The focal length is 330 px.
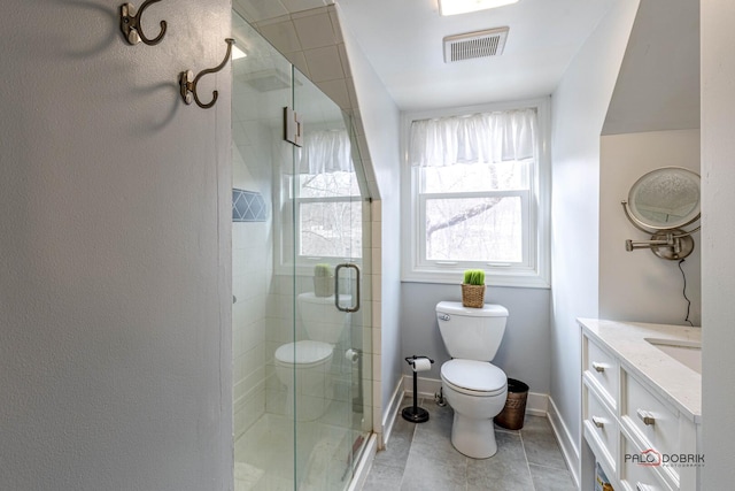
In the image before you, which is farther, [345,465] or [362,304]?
[362,304]

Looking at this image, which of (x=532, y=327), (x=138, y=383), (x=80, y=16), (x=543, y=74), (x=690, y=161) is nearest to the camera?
(x=80, y=16)

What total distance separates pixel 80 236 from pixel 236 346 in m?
1.04

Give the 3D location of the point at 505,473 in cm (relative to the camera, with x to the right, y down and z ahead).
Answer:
(74, 122, 178)

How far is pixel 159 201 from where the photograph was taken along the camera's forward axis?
1.73 feet

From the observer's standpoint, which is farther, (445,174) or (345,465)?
(445,174)

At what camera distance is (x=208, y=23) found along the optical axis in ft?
2.03

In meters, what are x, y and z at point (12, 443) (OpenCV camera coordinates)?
(-0.37, 0.20, 0.34)

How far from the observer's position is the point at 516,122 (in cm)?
238

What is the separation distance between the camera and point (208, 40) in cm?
62

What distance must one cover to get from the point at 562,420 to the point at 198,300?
7.43ft

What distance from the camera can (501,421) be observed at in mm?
2207

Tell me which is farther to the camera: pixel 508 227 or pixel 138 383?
pixel 508 227

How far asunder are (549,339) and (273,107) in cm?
231

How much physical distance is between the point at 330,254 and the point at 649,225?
1452 mm

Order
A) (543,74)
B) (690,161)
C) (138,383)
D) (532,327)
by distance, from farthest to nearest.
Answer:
1. (532,327)
2. (543,74)
3. (690,161)
4. (138,383)

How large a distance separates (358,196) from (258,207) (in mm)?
711

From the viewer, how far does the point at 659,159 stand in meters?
1.47

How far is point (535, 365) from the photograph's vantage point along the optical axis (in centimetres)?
238

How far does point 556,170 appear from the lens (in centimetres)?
218

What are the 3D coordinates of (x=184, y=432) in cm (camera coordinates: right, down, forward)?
(-31, 32, 57)

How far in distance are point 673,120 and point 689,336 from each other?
899 millimetres

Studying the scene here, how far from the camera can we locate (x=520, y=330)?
2.41 meters
